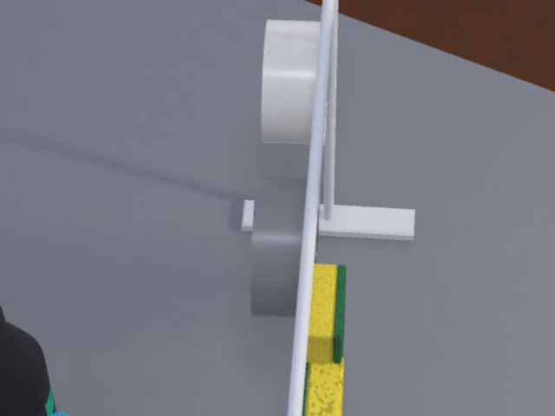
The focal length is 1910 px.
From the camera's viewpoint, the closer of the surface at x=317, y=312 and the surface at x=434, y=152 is the surface at x=317, y=312.
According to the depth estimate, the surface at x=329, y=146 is 168 cm from the camera.
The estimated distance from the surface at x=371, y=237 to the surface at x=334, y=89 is 21 cm.
